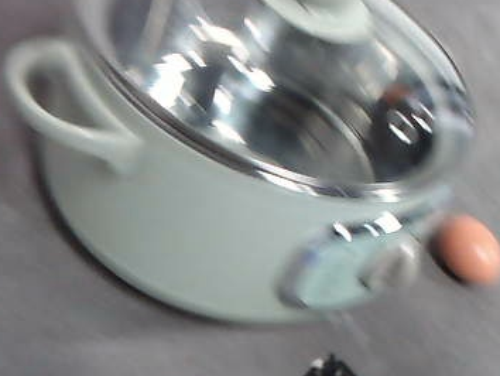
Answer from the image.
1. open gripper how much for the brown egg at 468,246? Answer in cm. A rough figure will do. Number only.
4
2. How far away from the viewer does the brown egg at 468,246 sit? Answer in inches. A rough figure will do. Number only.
19
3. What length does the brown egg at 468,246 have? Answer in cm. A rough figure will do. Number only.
6
